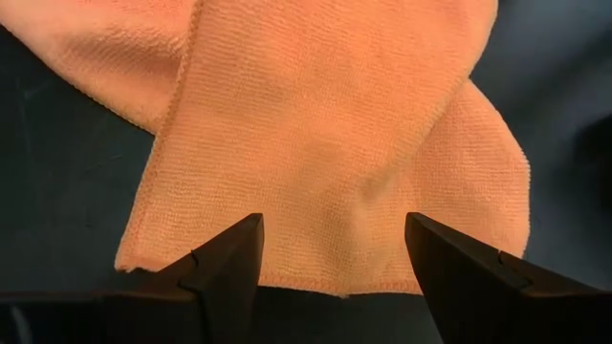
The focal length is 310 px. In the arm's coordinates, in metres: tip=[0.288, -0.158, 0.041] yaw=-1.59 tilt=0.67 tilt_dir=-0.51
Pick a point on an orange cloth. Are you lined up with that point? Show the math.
Orange cloth: pixel (330, 129)
Going straight down, the gripper lands at: (305, 233)
Gap right in the image ≈ 0.006 m
Gap up in the image ≈ 0.045 m
Image right, in the arm's axes = (cos(yaw), sin(yaw)) = (cos(-1.59), sin(-1.59)) = (-0.019, -1.000)
Image up, in the arm's axes = (-sin(yaw), cos(yaw)) = (1.000, -0.019)
Move = gap right × image right + gap up × image up = 0.006 × (-0.019, -1.000) + 0.045 × (1.000, -0.019) = (0.045, -0.007) m
Goal = tip + move = (0.288, -0.158) + (0.045, -0.007) = (0.333, -0.165) m
Length of the move = √(0.045² + (-0.007)²) = 0.046 m
Lined up (within 0.02 m)? 0.046 ≥ 0.02, so no
